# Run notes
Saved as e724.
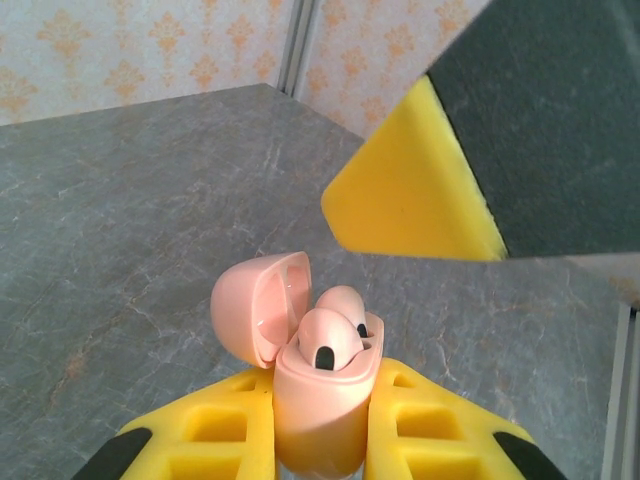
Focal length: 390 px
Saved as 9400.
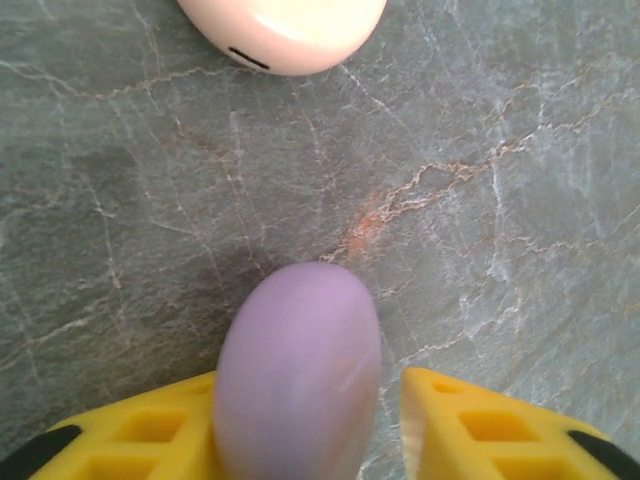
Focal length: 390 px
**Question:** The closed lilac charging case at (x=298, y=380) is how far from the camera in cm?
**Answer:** Roughly 6.0 centimeters

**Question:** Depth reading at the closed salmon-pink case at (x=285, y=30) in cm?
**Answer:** Roughly 7.3 centimeters

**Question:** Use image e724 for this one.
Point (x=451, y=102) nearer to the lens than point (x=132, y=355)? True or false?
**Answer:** True

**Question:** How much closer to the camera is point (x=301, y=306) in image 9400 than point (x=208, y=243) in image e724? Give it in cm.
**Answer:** 34.3 centimeters

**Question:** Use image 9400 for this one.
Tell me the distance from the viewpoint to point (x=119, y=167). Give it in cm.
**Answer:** Roughly 7.6 centimeters

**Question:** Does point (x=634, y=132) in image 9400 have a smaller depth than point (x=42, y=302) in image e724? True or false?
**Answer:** True

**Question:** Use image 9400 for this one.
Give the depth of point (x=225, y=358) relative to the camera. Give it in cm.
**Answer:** Roughly 6.5 centimeters

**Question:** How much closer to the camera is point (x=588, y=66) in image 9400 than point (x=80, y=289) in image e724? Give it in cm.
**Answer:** 16.2 centimeters

